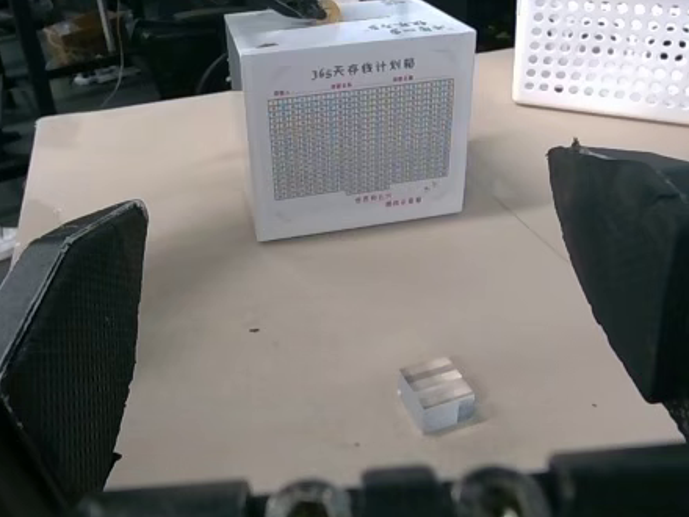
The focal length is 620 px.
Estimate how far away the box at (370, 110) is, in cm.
42.2
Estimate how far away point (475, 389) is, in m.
0.334
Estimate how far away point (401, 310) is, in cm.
40.2
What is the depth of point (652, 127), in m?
0.587
